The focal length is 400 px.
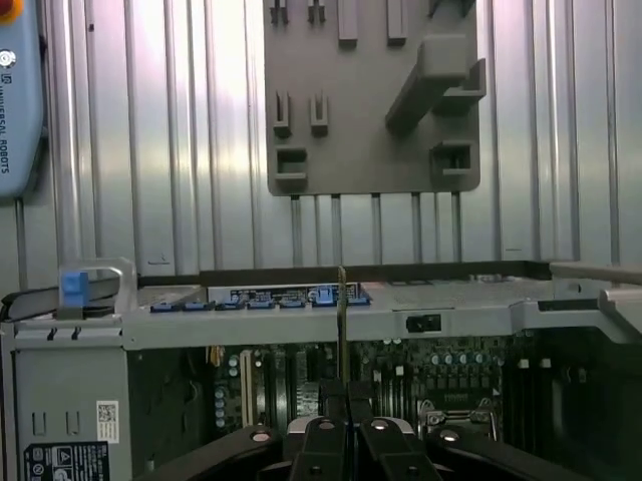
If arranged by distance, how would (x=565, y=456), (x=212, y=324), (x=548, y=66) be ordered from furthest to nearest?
(x=548, y=66) → (x=565, y=456) → (x=212, y=324)

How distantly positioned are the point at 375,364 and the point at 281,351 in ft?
0.29

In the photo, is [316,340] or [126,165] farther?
[126,165]

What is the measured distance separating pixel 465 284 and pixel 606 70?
267mm

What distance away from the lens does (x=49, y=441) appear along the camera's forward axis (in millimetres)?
231

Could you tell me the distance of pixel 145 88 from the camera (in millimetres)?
393

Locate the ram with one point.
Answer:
(342, 321)

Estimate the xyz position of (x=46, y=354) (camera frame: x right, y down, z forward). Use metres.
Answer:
(-0.159, 0.063, 0.229)

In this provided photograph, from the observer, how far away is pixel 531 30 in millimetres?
392

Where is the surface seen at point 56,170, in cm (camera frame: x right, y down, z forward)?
(-26.3, -7.6, 39.4)

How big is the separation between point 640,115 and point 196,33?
449mm

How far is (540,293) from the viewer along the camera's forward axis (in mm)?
271

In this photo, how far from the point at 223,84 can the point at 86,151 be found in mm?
152

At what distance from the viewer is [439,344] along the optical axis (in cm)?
37.6

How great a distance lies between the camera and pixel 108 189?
39.4 cm

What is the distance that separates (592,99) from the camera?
39.1cm

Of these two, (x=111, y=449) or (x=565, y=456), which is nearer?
(x=111, y=449)

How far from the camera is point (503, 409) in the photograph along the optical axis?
37.5 centimetres
